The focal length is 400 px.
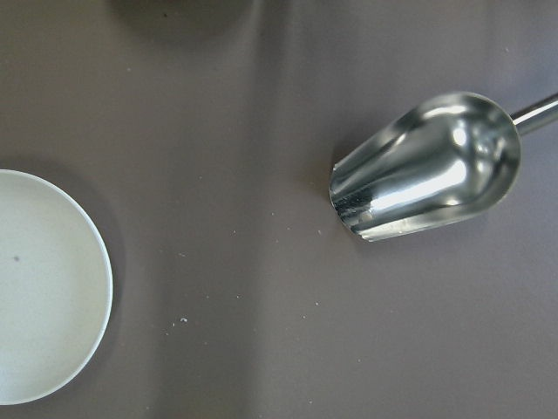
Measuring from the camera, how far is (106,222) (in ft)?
1.194

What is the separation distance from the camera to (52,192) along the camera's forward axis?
1.160 feet

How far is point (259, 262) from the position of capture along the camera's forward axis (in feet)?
1.171

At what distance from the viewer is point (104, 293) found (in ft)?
1.170

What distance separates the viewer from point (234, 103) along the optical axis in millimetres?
357

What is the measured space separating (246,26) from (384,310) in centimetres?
27.7

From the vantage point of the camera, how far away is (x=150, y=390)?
1.189 feet

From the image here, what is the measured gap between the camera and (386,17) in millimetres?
350

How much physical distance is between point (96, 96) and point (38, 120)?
5.8cm

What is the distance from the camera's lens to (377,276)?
35.2 centimetres

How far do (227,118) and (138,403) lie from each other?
0.269 metres

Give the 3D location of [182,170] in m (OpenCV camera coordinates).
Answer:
(-0.087, -0.033, 0.360)

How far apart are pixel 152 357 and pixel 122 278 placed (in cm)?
7.6

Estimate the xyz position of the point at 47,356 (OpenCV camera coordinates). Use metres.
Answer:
(-0.209, 0.133, 0.360)

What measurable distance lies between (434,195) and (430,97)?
0.290 ft

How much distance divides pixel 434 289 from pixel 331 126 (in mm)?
168

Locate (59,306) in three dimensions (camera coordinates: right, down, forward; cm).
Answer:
(-19.8, 8.9, 36.2)

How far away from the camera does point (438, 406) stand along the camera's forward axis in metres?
0.350
